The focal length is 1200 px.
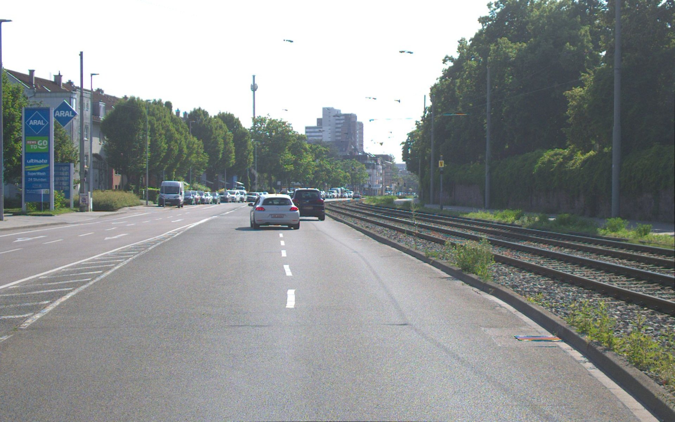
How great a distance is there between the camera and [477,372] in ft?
33.4

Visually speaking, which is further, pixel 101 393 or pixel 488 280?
pixel 488 280

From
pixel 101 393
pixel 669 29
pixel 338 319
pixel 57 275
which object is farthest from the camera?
pixel 669 29

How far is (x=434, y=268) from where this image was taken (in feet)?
75.9

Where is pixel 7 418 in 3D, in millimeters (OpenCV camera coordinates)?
(-2175, 1398, 8003)

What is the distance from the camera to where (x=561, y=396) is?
9021 millimetres

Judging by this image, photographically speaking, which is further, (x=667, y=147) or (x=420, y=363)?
(x=667, y=147)

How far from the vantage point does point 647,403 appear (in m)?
8.70

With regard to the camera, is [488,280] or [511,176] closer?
[488,280]

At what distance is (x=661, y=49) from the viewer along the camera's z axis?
5497cm

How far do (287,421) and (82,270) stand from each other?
14822mm

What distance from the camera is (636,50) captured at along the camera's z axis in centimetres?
5693

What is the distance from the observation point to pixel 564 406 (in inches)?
341

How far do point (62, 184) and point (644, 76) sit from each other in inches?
1585

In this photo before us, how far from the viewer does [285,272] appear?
70.8 feet

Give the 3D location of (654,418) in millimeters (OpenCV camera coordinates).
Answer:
(2184, 1435, 8234)

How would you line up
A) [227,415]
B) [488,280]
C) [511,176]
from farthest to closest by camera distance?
[511,176]
[488,280]
[227,415]

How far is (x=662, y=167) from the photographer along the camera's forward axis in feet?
160

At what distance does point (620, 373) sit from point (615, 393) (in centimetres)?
84

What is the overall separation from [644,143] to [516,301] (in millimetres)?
38850

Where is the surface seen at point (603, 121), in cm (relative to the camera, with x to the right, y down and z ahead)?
(1288, -408, 5780)

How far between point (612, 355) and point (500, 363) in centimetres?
98

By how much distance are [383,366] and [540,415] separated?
7.85 feet
